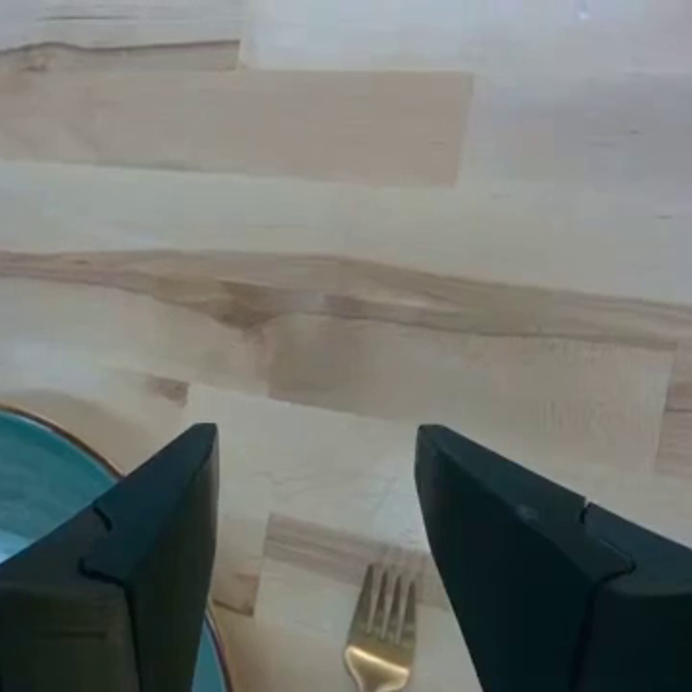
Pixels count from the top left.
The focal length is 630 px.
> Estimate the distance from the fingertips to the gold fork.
~14.8 centimetres.
